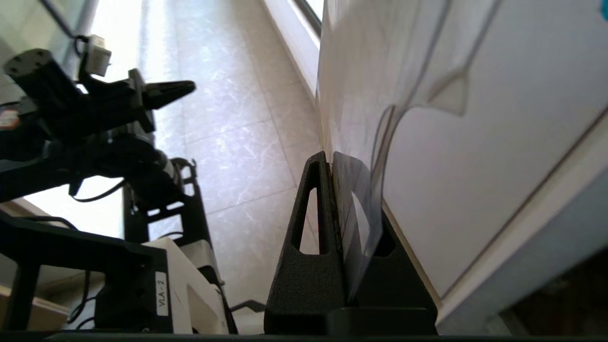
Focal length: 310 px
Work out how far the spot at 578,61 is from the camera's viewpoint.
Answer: The image puts the spot at 578,61 at a depth of 40.5 cm.
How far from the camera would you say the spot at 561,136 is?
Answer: The distance between the lens and the spot at 561,136 is 46.1 cm.
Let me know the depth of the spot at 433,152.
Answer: Seen from the camera, the spot at 433,152 lies at a depth of 83.4 cm.
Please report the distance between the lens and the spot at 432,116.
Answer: Along the camera's viewing axis, the spot at 432,116 is 78.9 cm out.
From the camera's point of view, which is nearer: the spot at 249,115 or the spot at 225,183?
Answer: Out of the spot at 249,115 and the spot at 225,183, closest to the camera is the spot at 225,183.
